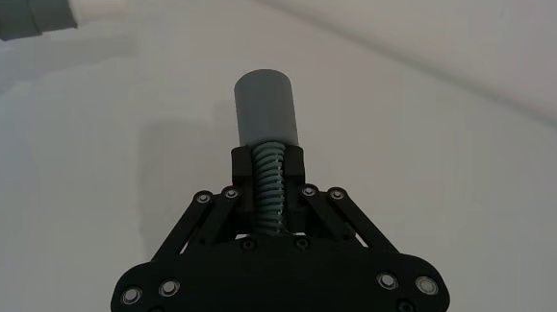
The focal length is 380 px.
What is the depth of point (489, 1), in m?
0.266
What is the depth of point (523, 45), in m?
0.275
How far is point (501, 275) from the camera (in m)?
0.214
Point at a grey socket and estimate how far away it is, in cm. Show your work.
Pixel: (265, 105)
Edge pixels: (235, 112), (294, 105)
Size in pixels = sqrt((294 - 235)^2 + (112 - 105)^2) = 59 px
True size: about 2.6 cm
Depth = focal length * true size / size in pixels = 380 * 2.6 / 59 = 16.7 cm
